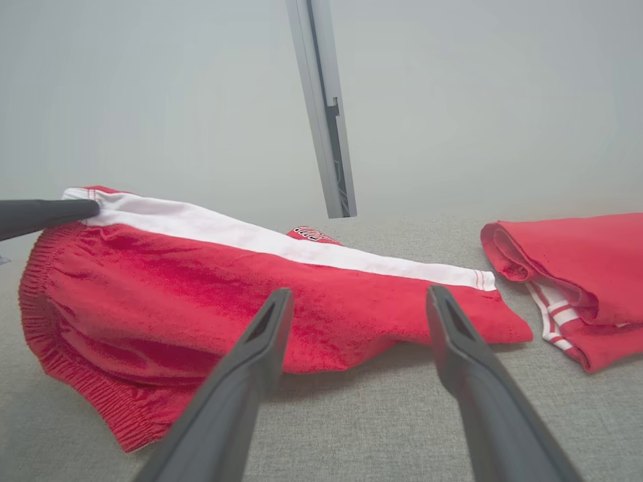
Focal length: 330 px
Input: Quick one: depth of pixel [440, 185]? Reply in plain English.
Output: The depth is 72.2cm.
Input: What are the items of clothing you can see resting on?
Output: They are resting on a grey, fabric-like surface.
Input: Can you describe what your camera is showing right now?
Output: Two red pieces of clothing with white stripes lie on a grey surface, with a dark gripper tip at the left one, two grey gripper fingers in the foreground and a metal post behind.
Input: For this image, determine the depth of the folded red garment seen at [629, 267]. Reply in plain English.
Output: That's 21.6cm.
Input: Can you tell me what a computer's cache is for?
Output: A cache keeps frequently used data close at hand so it can be accessed faster.
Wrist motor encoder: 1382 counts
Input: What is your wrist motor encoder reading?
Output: 1382 counts
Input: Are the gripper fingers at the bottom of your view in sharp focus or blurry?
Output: Somewhat blurry
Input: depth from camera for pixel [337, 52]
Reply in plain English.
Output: Looks like 64.3cm.
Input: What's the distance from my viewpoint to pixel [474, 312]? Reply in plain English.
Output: Depth: 21.2cm.
